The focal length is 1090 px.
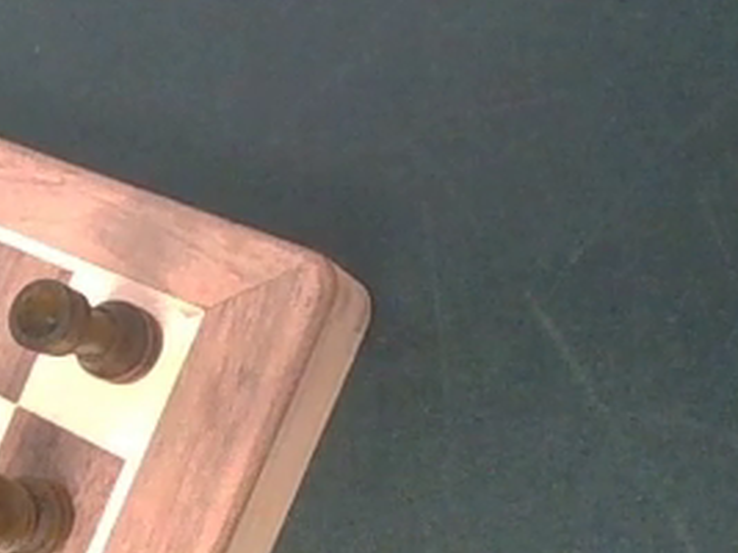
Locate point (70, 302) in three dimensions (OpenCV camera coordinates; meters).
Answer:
(-0.053, 0.005, 0.188)

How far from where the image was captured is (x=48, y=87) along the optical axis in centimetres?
27.2

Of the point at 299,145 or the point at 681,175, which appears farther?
the point at 299,145

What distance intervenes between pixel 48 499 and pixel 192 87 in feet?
0.343

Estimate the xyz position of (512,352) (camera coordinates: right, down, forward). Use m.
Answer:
(0.028, 0.015, 0.219)

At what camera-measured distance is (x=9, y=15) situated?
0.924 ft

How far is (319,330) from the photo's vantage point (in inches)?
8.20

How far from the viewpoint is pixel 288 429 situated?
21.0 cm

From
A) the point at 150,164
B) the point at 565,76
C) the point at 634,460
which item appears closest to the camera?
the point at 634,460

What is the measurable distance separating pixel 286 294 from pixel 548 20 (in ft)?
0.269

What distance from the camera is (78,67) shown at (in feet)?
0.886

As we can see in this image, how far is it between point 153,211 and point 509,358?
3.09 inches

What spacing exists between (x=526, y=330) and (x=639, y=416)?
27 millimetres

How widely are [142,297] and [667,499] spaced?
109 mm

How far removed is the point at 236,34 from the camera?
0.846ft

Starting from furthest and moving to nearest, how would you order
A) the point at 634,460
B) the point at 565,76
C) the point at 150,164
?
the point at 150,164, the point at 565,76, the point at 634,460

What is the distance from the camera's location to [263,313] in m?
0.210

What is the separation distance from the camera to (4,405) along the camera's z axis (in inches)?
8.78

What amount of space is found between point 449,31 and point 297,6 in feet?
0.124

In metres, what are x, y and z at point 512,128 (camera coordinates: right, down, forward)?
(0.029, -0.030, 0.231)

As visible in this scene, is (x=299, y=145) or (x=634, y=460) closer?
(x=634, y=460)

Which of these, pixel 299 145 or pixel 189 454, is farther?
pixel 299 145

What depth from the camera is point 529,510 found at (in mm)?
210
